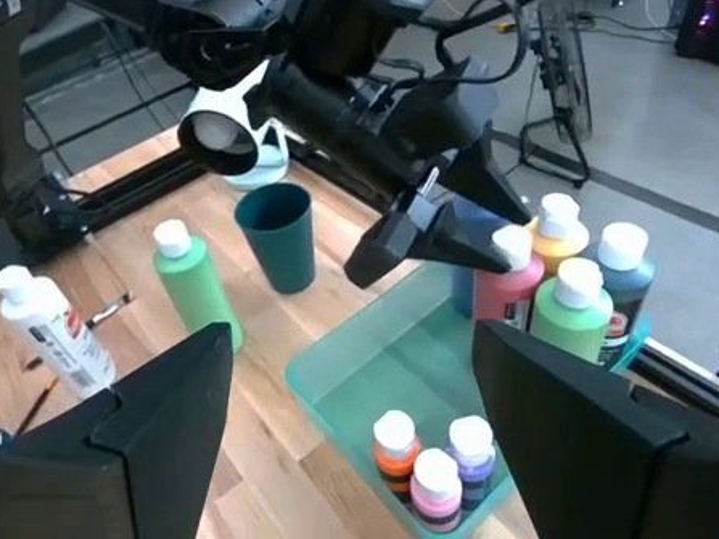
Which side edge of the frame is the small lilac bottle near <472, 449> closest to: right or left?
right

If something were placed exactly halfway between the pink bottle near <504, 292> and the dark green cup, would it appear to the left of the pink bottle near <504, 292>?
yes

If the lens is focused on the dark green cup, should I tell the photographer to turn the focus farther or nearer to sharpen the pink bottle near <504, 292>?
nearer

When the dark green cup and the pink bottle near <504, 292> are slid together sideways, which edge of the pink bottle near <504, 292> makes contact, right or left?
left

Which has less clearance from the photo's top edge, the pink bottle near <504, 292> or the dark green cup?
the dark green cup

